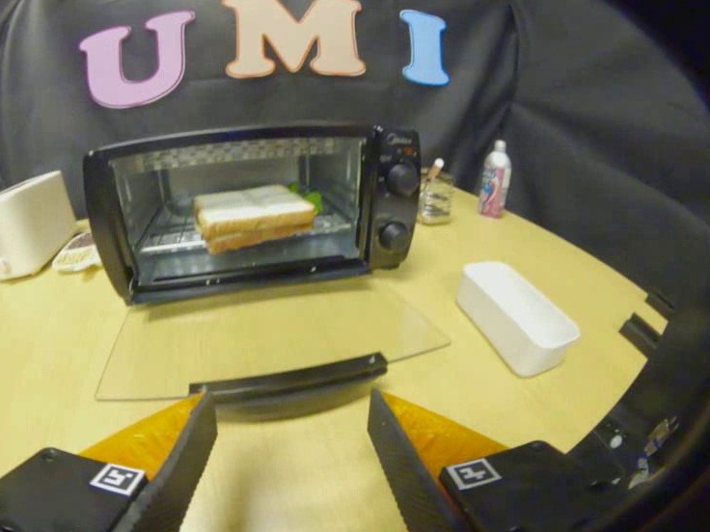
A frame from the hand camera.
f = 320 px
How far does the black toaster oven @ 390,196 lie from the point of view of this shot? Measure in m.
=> 0.333 m
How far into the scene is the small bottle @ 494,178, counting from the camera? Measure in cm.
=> 63.7 cm
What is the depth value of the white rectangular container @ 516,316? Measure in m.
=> 0.248 m
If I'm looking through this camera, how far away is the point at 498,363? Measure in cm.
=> 25.3 cm
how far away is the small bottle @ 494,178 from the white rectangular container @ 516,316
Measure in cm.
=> 50.5 cm
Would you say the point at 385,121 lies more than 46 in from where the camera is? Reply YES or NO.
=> NO
